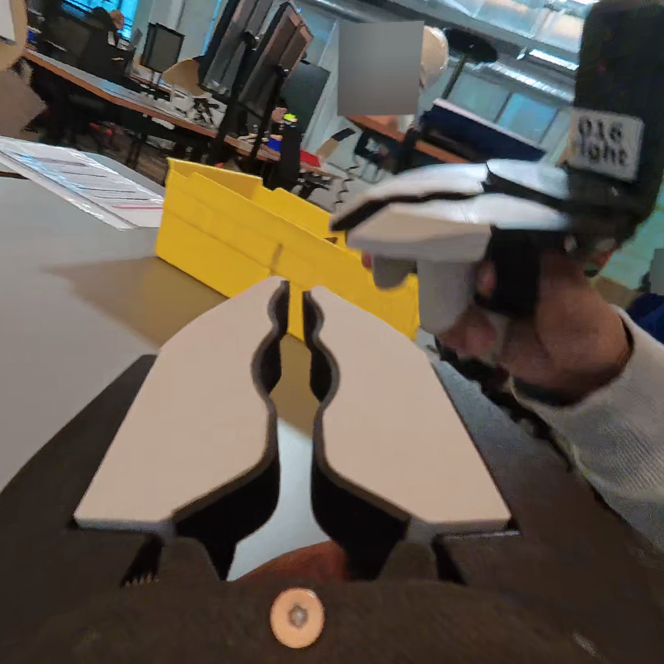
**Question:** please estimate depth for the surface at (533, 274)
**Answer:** 216 millimetres

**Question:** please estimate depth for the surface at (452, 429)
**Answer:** 81 millimetres

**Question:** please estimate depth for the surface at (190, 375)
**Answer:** 89 millimetres

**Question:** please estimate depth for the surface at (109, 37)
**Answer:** 3038 millimetres

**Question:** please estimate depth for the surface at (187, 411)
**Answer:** 81 millimetres

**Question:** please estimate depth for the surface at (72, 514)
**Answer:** 64 millimetres

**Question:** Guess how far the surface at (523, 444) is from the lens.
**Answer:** 79 millimetres

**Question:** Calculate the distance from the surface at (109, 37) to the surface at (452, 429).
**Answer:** 4012 millimetres

